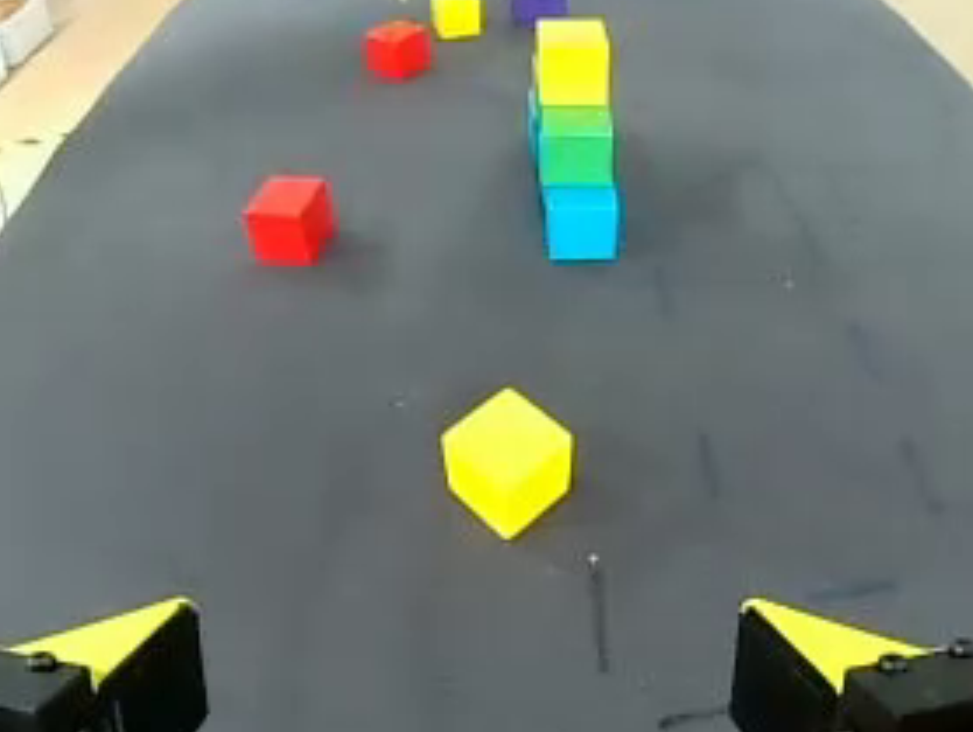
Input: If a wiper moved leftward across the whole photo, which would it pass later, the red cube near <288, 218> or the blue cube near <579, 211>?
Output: the red cube
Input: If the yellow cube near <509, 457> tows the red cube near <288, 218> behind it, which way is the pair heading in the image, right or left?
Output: right
